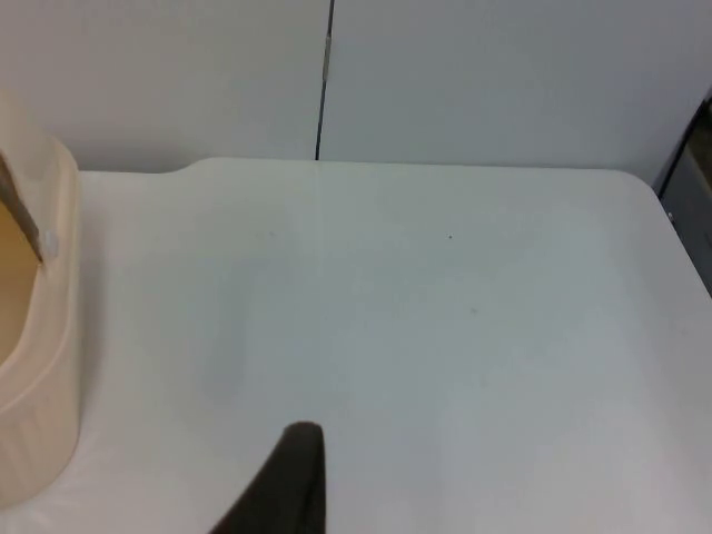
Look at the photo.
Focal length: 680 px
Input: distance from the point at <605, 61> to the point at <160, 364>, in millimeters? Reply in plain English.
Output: Approximately 512 mm.
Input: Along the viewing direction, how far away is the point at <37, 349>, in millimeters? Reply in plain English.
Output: It's 383 mm away.
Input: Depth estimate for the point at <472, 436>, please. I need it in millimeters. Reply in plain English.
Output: Somewhere near 535 mm.
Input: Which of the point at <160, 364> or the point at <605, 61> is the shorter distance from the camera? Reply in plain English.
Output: The point at <160, 364> sits closer.
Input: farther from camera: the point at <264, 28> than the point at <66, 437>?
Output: Yes
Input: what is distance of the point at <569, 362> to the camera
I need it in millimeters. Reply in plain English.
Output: Estimated at 597 mm.
